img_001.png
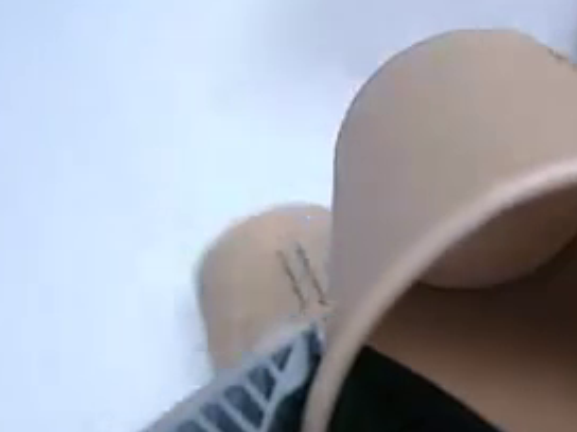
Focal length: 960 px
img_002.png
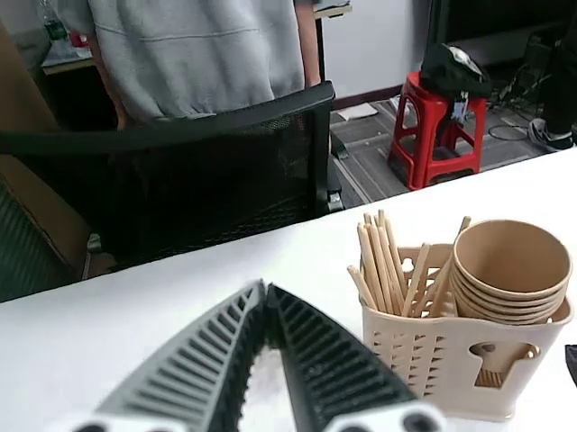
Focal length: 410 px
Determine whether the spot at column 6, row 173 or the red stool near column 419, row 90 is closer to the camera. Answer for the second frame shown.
The spot at column 6, row 173
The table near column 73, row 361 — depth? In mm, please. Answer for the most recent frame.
476 mm
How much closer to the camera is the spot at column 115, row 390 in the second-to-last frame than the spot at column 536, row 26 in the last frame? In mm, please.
1808 mm
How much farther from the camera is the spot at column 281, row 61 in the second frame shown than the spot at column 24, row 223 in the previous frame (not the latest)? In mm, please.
320 mm
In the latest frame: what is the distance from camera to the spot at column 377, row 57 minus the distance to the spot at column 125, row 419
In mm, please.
2122 mm
